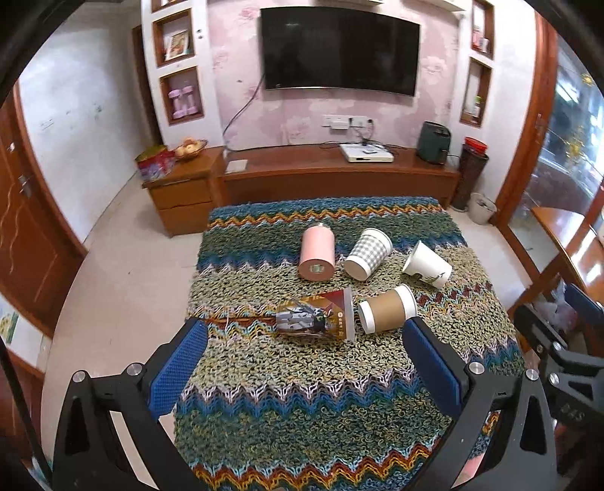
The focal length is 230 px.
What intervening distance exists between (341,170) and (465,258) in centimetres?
104.4

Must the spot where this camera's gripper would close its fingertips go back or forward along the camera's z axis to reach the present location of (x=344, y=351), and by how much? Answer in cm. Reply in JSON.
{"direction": "forward", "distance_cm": 21.3}

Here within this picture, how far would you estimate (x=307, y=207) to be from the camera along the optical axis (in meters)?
0.59

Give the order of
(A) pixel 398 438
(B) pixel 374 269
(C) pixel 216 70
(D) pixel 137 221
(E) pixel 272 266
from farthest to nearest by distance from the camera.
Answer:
(D) pixel 137 221, (C) pixel 216 70, (E) pixel 272 266, (B) pixel 374 269, (A) pixel 398 438

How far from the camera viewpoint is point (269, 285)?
0.43 metres

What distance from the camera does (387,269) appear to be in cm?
45.4

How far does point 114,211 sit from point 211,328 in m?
2.33

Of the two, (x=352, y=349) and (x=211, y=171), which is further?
(x=211, y=171)

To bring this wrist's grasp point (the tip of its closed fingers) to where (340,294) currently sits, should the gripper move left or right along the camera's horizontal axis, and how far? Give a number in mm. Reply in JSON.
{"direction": "right", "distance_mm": 54}

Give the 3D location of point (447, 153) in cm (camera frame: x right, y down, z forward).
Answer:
(107.6, -74.1, 137.7)

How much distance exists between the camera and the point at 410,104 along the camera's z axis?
4.497ft

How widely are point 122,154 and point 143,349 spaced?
219.9 cm

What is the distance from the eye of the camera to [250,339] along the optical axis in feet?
1.20

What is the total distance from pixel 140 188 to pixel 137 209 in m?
0.45

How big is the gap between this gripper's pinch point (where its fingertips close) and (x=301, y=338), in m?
0.26

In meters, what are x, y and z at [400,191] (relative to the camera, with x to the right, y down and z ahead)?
(0.686, -0.431, 1.499)

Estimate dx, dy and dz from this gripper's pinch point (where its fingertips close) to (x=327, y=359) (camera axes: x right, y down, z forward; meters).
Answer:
(0.039, 0.133, 0.206)

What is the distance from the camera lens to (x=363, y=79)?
1.21 metres

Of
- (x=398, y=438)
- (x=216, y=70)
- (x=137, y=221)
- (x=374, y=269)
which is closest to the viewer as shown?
(x=398, y=438)

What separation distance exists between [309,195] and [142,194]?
1782mm

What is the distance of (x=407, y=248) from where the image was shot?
0.49 metres

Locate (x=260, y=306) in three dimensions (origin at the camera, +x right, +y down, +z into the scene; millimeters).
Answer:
(-76, 96, 404)

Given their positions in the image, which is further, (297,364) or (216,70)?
(216,70)

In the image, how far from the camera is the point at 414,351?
0.09 metres

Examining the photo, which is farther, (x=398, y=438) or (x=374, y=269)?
(x=374, y=269)

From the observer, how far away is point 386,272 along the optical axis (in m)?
0.45

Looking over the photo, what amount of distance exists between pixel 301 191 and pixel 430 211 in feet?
3.19
